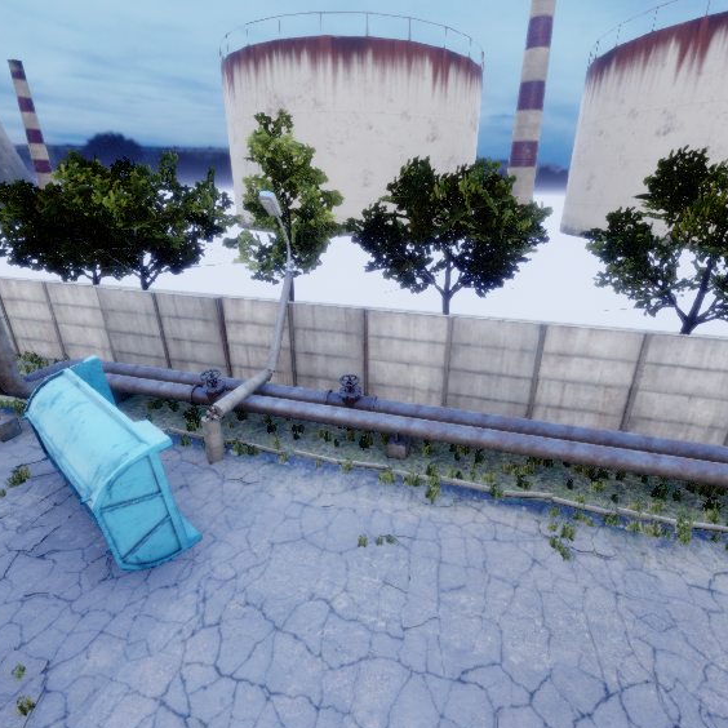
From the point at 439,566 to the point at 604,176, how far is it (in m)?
84.6

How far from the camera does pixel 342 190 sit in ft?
246

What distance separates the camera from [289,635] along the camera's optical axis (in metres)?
7.59

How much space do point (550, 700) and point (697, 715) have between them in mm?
2243

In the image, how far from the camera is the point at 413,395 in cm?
1496

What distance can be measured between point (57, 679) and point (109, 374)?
33.9 feet

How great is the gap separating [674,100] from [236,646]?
84.6 m

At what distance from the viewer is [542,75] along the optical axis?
5745 cm

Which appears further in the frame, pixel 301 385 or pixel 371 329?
pixel 301 385

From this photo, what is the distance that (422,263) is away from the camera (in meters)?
16.7

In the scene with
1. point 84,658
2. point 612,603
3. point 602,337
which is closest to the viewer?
point 84,658

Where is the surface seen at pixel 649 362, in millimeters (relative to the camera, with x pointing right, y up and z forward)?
(8664, 56, 12175)

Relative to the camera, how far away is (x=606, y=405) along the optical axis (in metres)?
13.0

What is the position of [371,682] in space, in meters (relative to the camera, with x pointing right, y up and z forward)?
(0.13, -5.25, 6.84)

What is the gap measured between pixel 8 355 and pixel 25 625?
29.8 ft

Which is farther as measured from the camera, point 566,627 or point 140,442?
point 140,442

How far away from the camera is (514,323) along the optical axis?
13.0m

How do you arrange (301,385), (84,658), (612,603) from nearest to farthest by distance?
(84,658), (612,603), (301,385)

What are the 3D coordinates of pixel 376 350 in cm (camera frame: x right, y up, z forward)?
(47, 48, 1472)

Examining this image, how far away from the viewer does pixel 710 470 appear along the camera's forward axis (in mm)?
9957

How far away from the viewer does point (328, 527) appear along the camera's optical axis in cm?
1001

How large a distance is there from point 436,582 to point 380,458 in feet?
14.6
